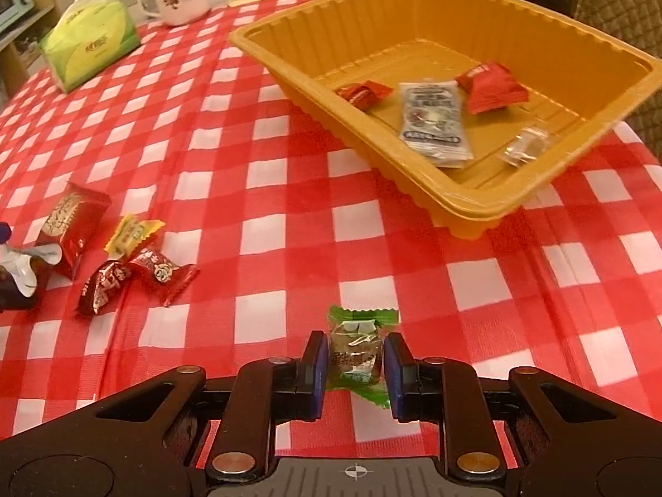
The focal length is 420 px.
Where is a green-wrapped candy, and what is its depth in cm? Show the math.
Position in the image: (358, 348)
Endpoints: (358, 395), (364, 310)
Size in the image = √((364 − 358)² + (395 − 310)²) = 85 px
Actual size ≈ 3.0 cm
Distance from the camera = focal length × actual size / size in the image = 420 × 3.0 / 85 = 14.8 cm
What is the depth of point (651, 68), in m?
0.210
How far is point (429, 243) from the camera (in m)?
0.225
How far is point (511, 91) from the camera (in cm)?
27.3
